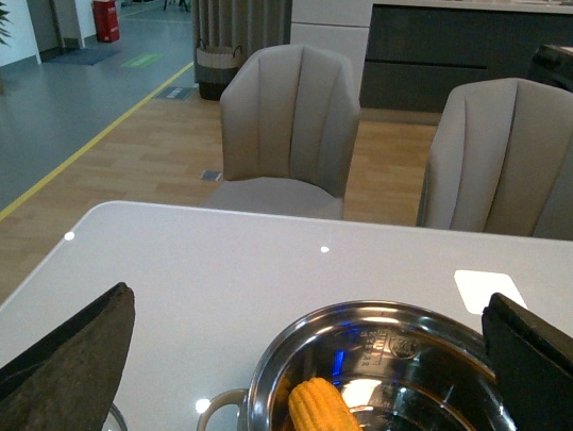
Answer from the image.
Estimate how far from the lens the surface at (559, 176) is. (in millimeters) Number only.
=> 1141
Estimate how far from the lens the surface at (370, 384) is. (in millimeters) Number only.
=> 410
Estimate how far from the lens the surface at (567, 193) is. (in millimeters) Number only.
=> 1125
